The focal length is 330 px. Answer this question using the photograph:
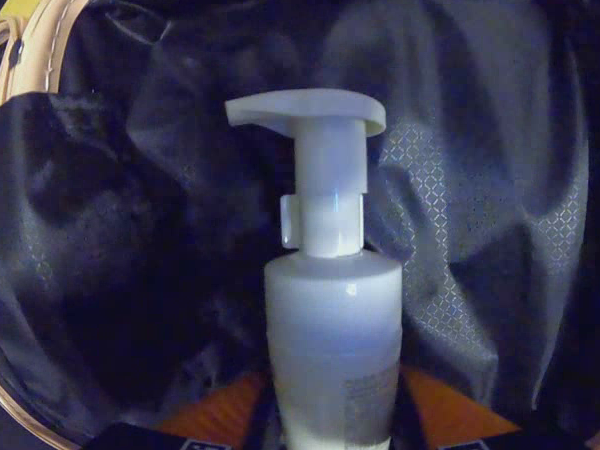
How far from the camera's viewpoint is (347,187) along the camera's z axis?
0.283 feet

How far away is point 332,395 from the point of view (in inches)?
3.14

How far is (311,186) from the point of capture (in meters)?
0.087

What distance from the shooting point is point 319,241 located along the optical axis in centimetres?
8.7

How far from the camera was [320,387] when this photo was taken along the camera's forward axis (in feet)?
0.264

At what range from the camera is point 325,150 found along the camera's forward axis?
0.086 metres

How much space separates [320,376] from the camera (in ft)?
0.263

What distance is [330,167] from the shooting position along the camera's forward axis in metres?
0.086

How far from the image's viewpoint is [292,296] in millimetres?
84
